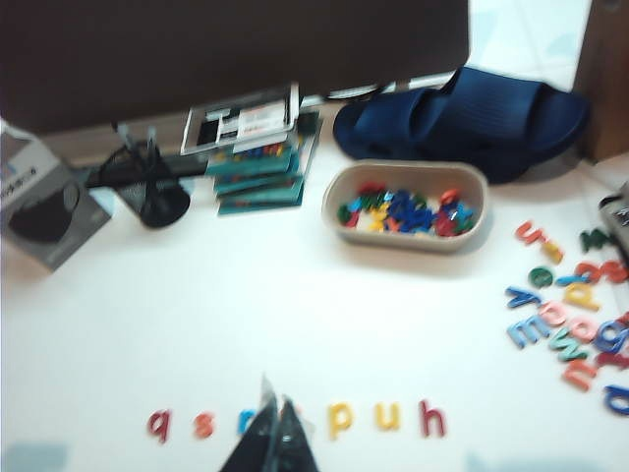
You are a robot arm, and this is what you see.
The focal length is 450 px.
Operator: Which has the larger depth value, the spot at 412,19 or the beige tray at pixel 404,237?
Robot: The farther one is the spot at 412,19.
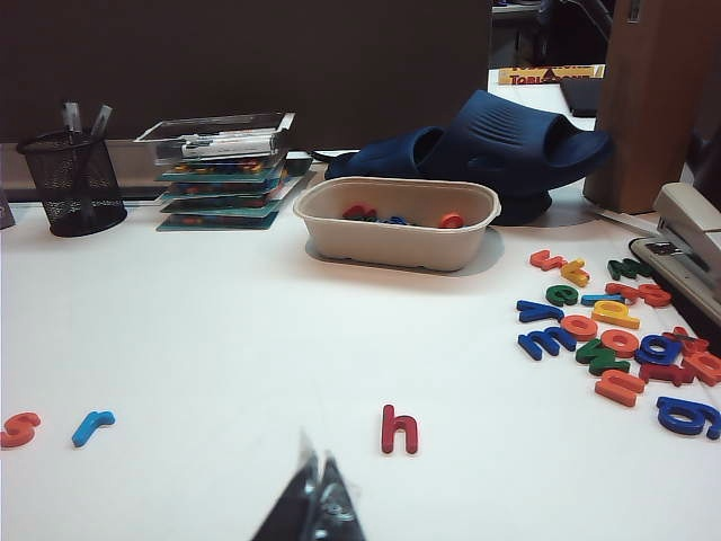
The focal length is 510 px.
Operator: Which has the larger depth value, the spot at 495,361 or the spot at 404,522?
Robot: The farther one is the spot at 495,361.
